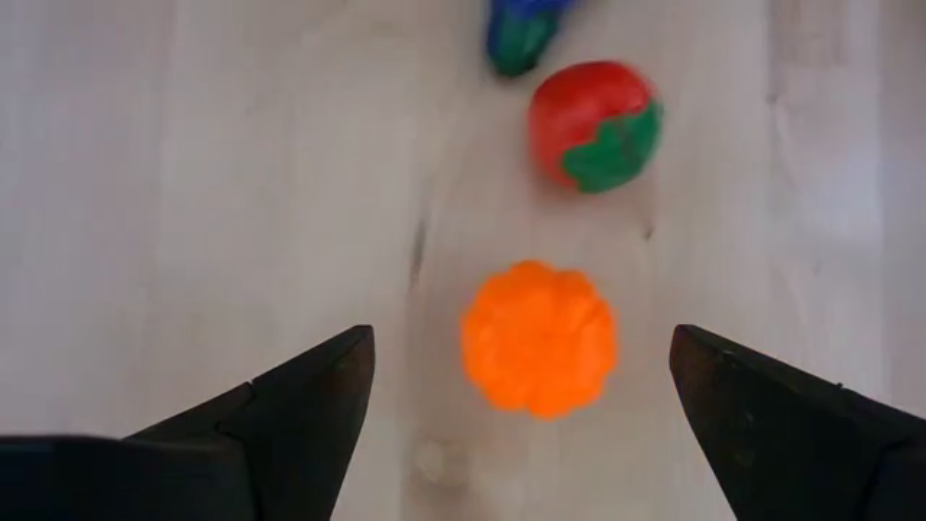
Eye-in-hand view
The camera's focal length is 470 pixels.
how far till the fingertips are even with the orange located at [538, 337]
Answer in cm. 2.8 centimeters
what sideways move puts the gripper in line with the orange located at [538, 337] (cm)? right 1.1 centimeters
